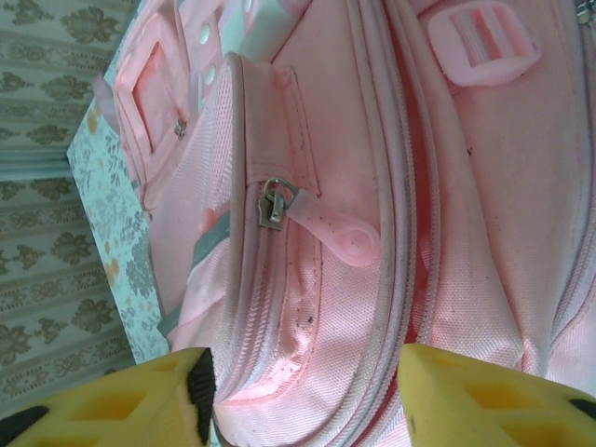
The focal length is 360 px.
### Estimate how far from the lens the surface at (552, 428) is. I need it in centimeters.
5.8

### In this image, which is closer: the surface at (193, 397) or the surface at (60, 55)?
surface at (193, 397)

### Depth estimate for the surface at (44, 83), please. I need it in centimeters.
55.3

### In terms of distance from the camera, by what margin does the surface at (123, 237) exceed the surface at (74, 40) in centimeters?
8.8

